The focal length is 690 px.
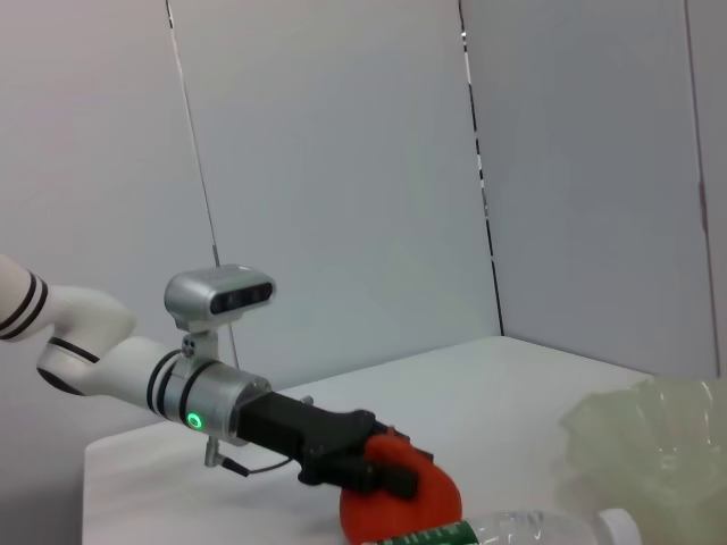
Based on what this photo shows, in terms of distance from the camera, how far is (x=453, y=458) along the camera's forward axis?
630 millimetres

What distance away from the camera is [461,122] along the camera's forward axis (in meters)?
0.993

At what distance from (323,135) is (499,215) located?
0.906 ft

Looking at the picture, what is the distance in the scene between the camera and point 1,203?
0.808 meters

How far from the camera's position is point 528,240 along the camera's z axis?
933 mm

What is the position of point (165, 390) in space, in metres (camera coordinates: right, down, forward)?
(-0.170, 0.096, 0.571)

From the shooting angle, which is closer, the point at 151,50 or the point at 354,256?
the point at 151,50

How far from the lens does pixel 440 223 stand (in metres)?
1.000

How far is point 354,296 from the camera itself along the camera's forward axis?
3.184 ft

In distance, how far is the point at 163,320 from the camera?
2.903 ft

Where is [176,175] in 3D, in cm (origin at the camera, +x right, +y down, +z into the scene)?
(-24.5, -12.5, 87.1)

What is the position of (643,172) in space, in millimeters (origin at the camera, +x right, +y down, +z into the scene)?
(281, -105, 715)

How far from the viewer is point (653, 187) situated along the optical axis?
70.8 cm

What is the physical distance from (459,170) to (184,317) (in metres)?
0.566

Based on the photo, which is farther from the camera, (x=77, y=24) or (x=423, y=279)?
(x=423, y=279)

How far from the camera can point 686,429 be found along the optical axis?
1.832 feet

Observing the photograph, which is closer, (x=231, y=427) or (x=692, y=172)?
(x=231, y=427)

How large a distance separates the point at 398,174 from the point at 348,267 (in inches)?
5.88

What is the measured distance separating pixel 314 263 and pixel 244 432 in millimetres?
420

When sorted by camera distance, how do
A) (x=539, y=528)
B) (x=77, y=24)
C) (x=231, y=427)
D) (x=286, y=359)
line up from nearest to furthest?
(x=539, y=528) < (x=231, y=427) < (x=77, y=24) < (x=286, y=359)

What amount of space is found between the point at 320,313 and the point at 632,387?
478 millimetres

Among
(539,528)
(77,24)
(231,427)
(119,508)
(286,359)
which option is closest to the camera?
(539,528)

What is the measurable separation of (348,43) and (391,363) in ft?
1.463
